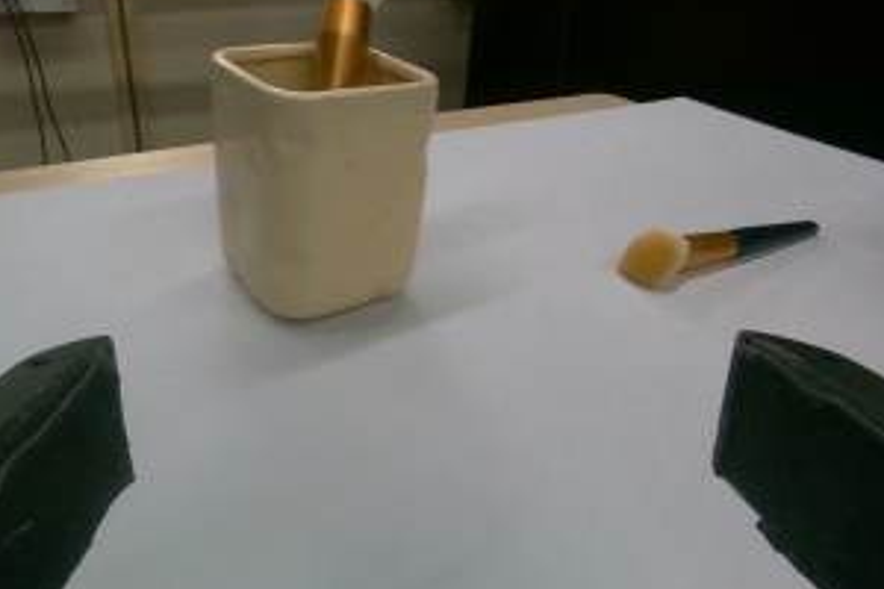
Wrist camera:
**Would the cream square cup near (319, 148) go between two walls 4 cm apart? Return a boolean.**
false

